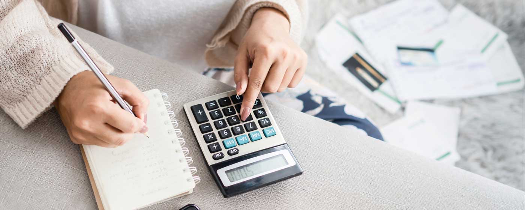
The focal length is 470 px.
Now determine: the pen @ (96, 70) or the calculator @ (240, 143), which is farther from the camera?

The calculator is the more distant one.

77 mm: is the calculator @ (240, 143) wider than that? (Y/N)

Y

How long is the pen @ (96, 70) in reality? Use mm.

Maybe 147 mm.

